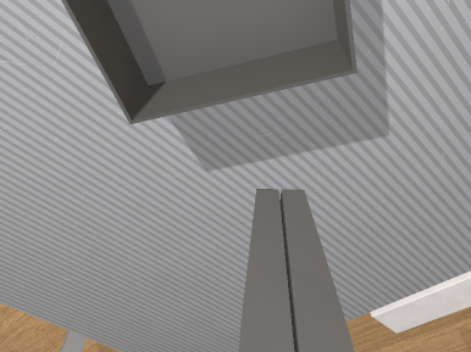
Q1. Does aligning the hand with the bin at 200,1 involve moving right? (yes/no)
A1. no

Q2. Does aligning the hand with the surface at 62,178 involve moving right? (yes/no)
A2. no

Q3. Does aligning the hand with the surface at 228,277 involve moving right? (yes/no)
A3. no

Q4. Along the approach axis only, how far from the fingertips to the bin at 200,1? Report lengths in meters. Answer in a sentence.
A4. For the fingertips to be even with the bin at 200,1, the arm must advance 0.199 meters.

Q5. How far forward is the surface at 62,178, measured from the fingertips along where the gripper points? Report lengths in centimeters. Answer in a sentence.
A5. The forward offset of the surface at 62,178 from the gripper's fingertips along the tool axis is 20.2 centimeters.

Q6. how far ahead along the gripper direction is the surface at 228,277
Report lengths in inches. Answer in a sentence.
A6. For the fingertips to be even with the surface at 228,277, the arm must advance 7.9 inches.

